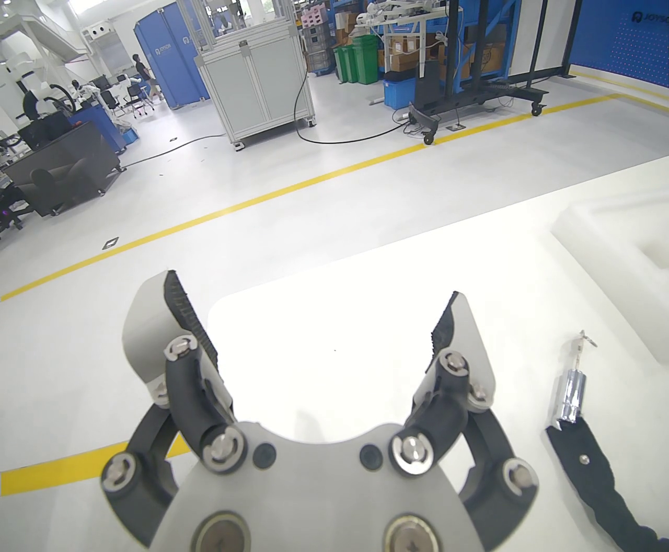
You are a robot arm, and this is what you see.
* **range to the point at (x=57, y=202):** 102 inches
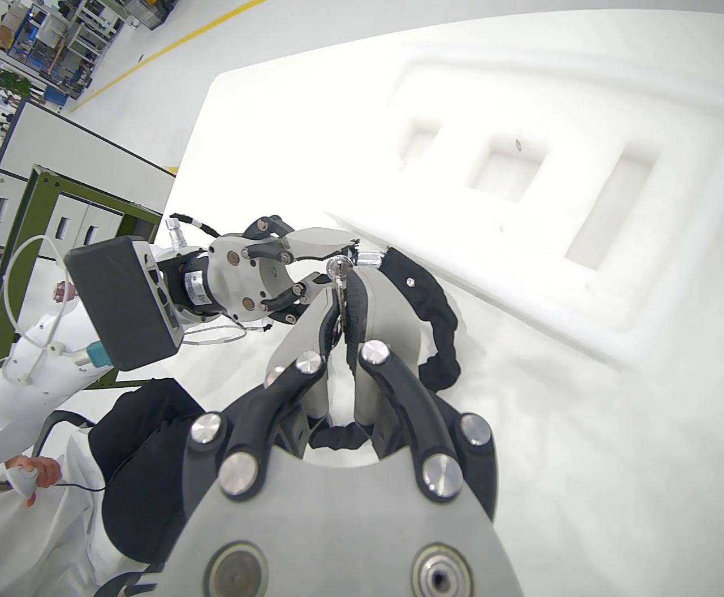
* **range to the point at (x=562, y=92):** 8 inches
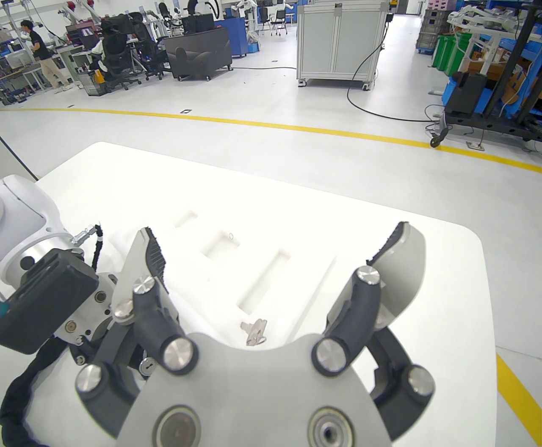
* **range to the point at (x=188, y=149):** 74 inches
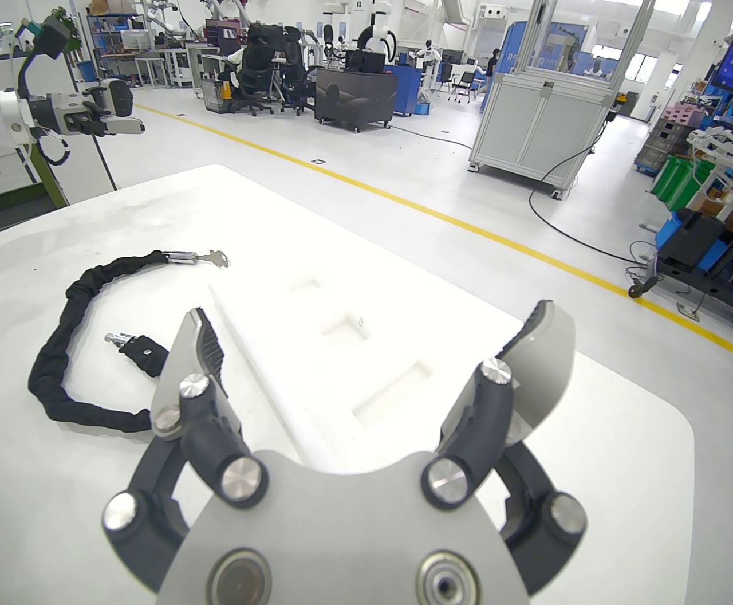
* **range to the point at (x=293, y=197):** 81 inches
